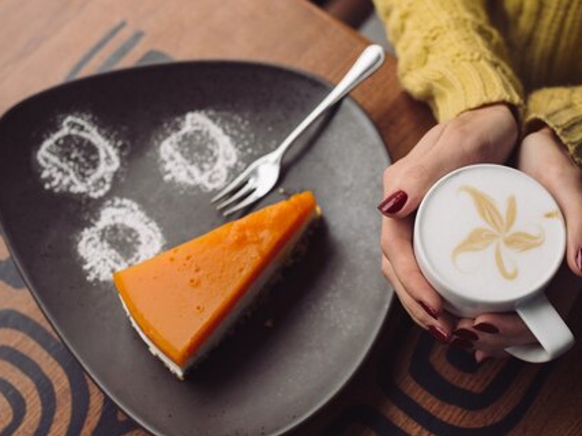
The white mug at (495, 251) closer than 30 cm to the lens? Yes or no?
No.
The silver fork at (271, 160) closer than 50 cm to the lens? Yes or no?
No.
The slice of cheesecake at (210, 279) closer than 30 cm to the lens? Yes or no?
No.
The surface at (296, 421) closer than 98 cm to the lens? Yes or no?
Yes.
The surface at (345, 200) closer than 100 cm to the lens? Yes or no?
Yes.
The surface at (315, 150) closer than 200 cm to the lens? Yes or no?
Yes.
